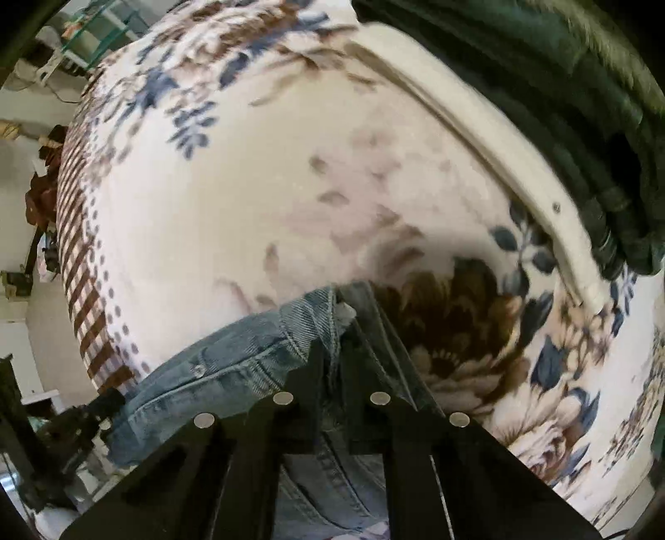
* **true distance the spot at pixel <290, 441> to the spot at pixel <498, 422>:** 0.178 m
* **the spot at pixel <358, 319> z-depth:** 0.149 m
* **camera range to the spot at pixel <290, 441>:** 0.066 m
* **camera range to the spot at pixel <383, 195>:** 0.161 m
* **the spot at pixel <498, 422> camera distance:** 0.147 m
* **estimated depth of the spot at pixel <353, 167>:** 0.163 m
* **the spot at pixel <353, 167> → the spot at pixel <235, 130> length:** 0.109 m
